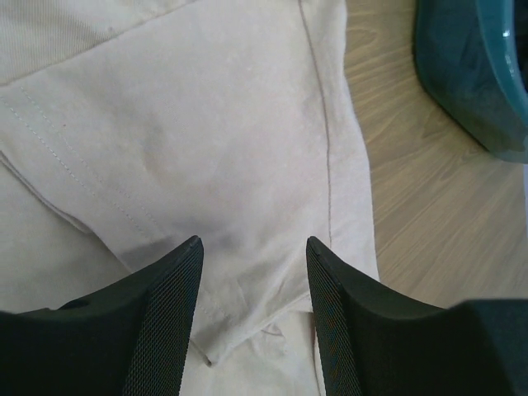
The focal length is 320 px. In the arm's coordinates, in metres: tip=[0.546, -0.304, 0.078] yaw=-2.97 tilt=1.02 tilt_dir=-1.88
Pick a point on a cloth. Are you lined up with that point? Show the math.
Cloth: pixel (163, 121)
Spot straight below the gripper: (207, 233)
Gap right in the picture ~ -0.026 m
Gap up in the picture ~ 0.059 m
Picture right, in the arm's axes = (cos(yaw), sin(yaw)) = (cos(-2.97), sin(-2.97)) = (-0.985, -0.171)
Picture up, in the arm's axes = (-sin(yaw), cos(yaw)) = (0.171, -0.985)
Move = gap right * picture right + gap up * picture up = -0.026 * (-0.985, -0.171) + 0.059 * (0.171, -0.985) = (0.036, -0.054) m
New position = tip + move = (0.546, -0.304) + (0.036, -0.054) = (0.582, -0.358) m
Distance to move = sqrt(0.036**2 + (-0.054)**2) = 0.065 m
Lined up (within 0.02 m)? 0.065 >= 0.02, so no
